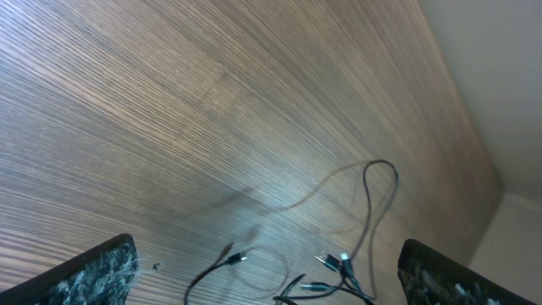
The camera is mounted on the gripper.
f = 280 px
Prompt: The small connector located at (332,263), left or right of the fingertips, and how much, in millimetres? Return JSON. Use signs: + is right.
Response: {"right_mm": 103}

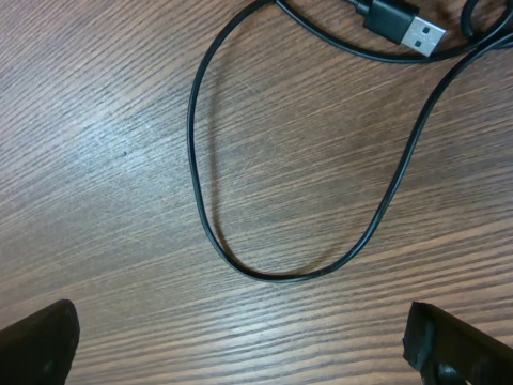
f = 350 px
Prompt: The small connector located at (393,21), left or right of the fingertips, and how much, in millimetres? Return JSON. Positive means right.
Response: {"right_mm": 56}

